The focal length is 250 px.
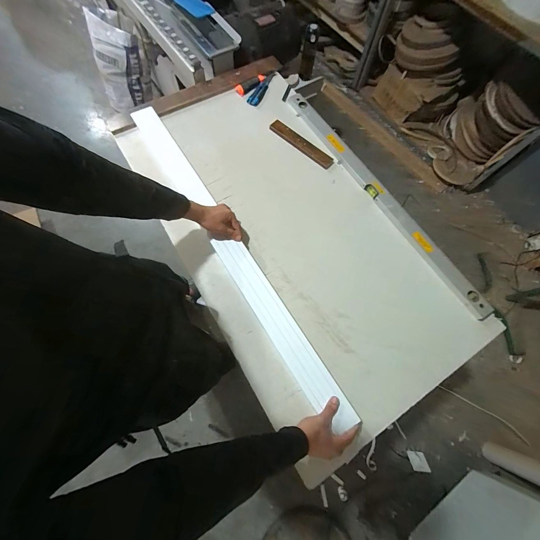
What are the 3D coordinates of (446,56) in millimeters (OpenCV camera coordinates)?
(1107, -1336, 1560)

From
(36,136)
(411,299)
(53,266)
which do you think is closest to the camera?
(53,266)

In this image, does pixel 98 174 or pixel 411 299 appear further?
pixel 411 299

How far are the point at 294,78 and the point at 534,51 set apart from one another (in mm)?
1208

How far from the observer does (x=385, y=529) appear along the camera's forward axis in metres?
1.110

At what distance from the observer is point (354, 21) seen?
186.2 centimetres

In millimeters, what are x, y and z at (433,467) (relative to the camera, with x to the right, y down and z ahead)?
(772, 932, 1174)

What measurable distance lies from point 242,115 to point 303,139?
0.258 meters

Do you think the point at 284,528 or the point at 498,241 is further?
the point at 498,241

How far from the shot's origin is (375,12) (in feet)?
5.757

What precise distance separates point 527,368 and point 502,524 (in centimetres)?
91.6

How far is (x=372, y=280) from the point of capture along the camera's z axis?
81.2 centimetres

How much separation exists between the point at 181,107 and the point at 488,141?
1956 millimetres

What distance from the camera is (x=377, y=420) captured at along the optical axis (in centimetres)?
62.1

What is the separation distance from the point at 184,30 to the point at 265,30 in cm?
35.3

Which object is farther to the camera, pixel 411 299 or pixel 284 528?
pixel 284 528

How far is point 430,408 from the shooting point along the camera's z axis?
52.29 inches

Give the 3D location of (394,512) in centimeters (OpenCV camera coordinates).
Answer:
(57.4, 112.1, 115.1)

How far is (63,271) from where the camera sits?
33.0 cm

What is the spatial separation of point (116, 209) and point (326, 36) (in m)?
2.581

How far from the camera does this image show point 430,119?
1.856 m

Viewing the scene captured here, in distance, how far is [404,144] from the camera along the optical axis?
6.227 feet

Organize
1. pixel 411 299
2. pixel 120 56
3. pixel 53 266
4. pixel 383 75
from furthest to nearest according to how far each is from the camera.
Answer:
pixel 383 75
pixel 120 56
pixel 411 299
pixel 53 266
